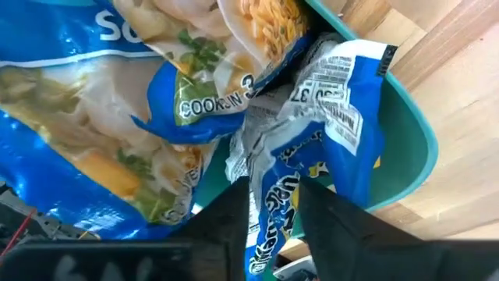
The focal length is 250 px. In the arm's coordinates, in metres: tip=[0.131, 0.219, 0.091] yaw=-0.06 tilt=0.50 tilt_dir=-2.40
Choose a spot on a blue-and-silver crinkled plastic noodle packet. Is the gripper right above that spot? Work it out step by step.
Blue-and-silver crinkled plastic noodle packet: pixel (313, 148)
Going straight down, the gripper lands at: (277, 179)
Error right in the picture ~ 0.011 m
Error up in the picture ~ 0.012 m
Picture right, in the arm's axes = (cos(yaw), sin(yaw)) = (cos(-0.06), sin(-0.06)) = (0.998, -0.060)
Picture up, in the arm's axes = (-sin(yaw), cos(yaw)) = (0.060, 0.998)
Move = error right * picture right + error up * picture up = 0.011 * (0.998, -0.060) + 0.012 * (0.060, 0.998) = (0.012, 0.011) m
Goal = tip + move = (0.131, 0.219) + (0.012, 0.011) = (0.143, 0.230) m
Length of the move = sqrt(0.012**2 + 0.011**2) = 0.016 m
Lined up (within 0.02 m)? 0.016 < 0.02, so yes
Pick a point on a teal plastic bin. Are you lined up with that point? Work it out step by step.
Teal plastic bin: pixel (405, 148)
Going straight down, the gripper lands at: (277, 179)
Error right in the picture ~ 0.051 m
Error up in the picture ~ 0.010 m
Picture right, in the arm's axes = (cos(yaw), sin(yaw)) = (cos(-0.06), sin(-0.06)) = (0.998, -0.060)
Picture up, in the arm's axes = (-sin(yaw), cos(yaw)) = (0.060, 0.998)
Move = error right * picture right + error up * picture up = 0.051 * (0.998, -0.060) + 0.010 * (0.060, 0.998) = (0.051, 0.007) m
Goal = tip + move = (0.131, 0.219) + (0.051, 0.007) = (0.182, 0.226) m
Length of the move = sqrt(0.051**2 + 0.007**2) = 0.051 m
Lined up (within 0.02 m)? 0.051 >= 0.02, so no
